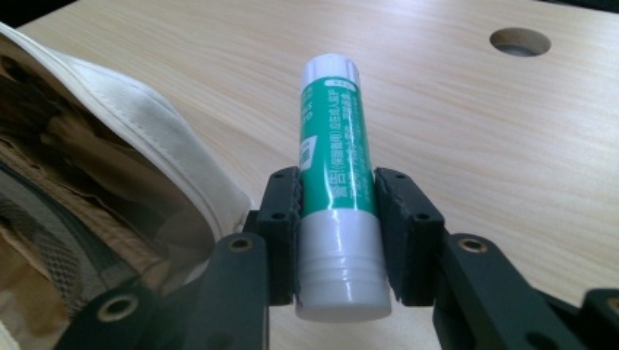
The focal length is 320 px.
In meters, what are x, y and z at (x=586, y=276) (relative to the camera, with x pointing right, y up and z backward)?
(0.144, -0.053, -0.164)

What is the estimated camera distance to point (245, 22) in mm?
367

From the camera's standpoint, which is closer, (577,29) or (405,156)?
(405,156)

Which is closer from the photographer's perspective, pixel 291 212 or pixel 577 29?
pixel 291 212

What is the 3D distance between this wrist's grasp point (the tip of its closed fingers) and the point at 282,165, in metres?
0.121

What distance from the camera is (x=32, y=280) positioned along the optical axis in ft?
0.612

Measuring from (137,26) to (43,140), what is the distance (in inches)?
8.55

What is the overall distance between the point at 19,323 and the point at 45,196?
7.2 centimetres

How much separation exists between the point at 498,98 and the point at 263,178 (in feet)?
0.639

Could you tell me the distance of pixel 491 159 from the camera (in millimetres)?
214

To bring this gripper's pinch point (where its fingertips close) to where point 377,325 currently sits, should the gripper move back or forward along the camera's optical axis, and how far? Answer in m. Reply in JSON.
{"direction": "forward", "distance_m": 0.046}

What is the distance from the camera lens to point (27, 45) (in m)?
0.119

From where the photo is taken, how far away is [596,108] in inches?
9.19

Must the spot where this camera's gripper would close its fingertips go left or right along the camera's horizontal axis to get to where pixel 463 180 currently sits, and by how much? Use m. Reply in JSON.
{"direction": "right", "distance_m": 0.092}

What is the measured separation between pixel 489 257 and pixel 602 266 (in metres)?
0.158

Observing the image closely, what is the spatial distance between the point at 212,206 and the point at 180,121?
4.1 cm

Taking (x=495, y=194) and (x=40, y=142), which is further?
(x=40, y=142)

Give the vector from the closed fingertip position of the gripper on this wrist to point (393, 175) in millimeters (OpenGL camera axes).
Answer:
(17, 6, 16)

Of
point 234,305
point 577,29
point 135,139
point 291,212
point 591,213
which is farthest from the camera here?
point 577,29

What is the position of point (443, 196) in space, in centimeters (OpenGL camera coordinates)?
(8.5, -1.4, -20.1)

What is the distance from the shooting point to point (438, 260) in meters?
0.073

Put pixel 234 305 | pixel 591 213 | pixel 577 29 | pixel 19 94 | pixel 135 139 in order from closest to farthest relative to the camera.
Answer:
pixel 234 305, pixel 135 139, pixel 591 213, pixel 19 94, pixel 577 29

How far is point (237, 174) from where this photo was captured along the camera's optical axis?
0.228m

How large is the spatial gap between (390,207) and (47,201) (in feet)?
0.610

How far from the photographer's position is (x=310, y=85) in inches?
5.43

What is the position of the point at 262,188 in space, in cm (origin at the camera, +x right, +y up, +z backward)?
(-3.2, -1.0, -21.8)

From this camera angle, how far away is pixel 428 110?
24.9 centimetres
